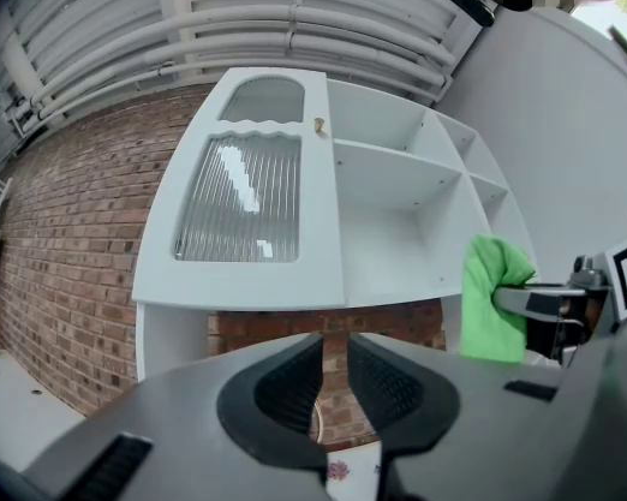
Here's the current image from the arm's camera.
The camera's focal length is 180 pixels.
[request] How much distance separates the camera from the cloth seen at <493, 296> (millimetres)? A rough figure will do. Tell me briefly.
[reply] Depth: 140 mm.
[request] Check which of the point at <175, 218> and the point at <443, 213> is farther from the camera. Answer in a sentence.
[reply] The point at <443, 213> is deeper.
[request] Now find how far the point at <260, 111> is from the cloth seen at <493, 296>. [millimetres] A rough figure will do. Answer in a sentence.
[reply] It's about 520 mm.
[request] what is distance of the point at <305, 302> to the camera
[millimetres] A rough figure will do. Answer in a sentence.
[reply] Its depth is about 227 mm.
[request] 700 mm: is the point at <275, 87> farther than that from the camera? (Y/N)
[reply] N
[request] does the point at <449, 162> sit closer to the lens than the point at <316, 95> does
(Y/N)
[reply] N
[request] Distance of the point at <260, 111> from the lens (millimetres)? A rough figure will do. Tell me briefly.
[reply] 339 mm, roughly.
